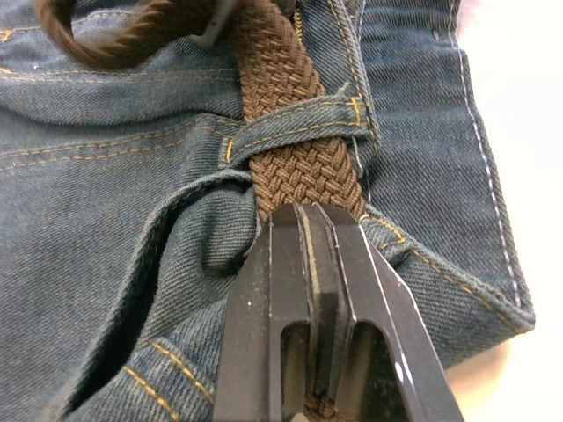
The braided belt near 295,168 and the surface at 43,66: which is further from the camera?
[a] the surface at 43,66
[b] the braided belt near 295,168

[a] the surface at 43,66

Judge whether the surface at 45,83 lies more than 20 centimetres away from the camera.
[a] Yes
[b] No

[b] No

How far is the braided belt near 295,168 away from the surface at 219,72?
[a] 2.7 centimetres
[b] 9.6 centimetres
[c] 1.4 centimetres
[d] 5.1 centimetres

[d] 5.1 centimetres

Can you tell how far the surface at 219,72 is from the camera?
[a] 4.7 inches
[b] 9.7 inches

[a] 4.7 inches

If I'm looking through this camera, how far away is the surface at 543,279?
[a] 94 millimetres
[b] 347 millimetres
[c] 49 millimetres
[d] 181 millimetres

[a] 94 millimetres

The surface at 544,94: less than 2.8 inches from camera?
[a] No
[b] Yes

[a] No

